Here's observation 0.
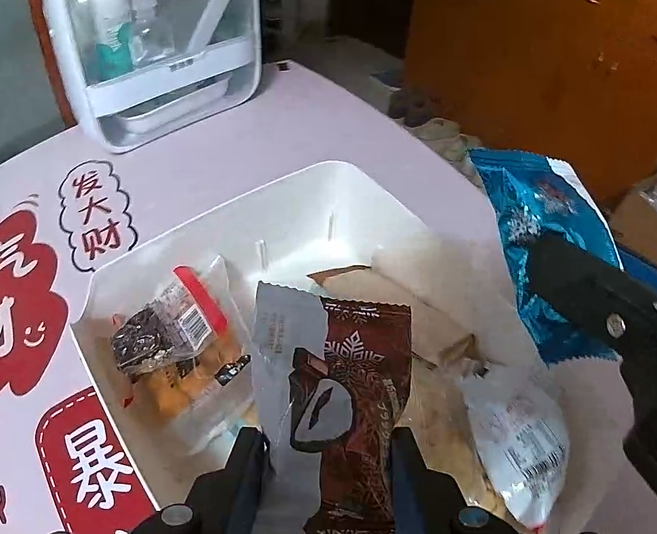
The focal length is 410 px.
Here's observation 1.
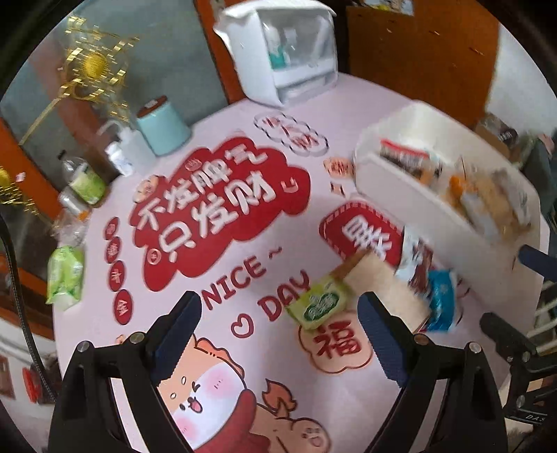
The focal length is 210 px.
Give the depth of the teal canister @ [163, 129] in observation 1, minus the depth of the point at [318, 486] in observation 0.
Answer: 30.3 centimeters
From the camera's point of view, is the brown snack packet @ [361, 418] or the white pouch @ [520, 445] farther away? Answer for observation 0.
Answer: The white pouch
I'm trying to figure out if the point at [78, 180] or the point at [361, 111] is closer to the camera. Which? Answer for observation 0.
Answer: The point at [78, 180]
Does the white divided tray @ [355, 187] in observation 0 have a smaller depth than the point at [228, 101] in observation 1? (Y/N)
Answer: Y
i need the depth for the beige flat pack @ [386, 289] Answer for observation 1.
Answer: 21.7 centimeters
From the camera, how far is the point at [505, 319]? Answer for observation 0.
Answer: 25.2 centimeters
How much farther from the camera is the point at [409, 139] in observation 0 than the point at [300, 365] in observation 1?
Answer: 31.6 centimeters
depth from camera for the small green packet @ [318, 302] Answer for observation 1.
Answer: 22.3 centimeters
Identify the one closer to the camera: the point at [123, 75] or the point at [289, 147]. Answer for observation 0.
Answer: The point at [123, 75]
